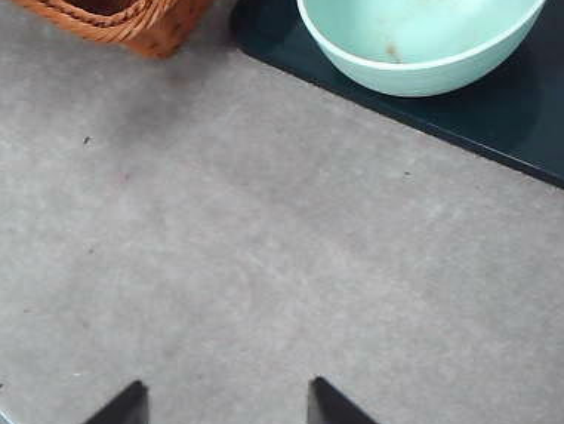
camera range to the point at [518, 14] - 34.5 cm.
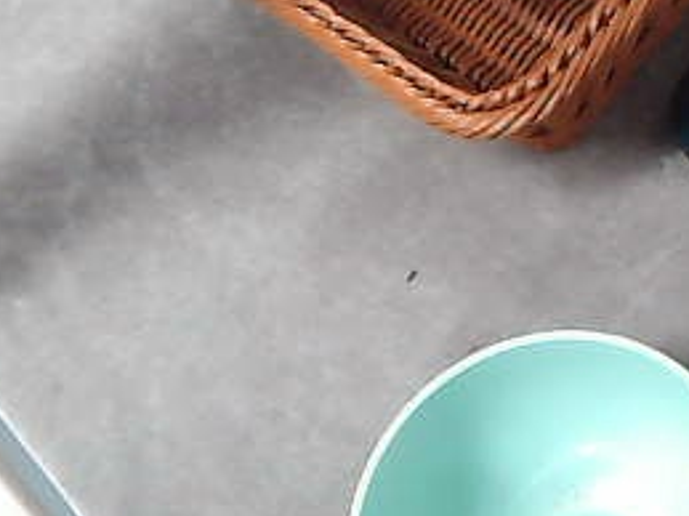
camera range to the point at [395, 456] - 36.0 cm.
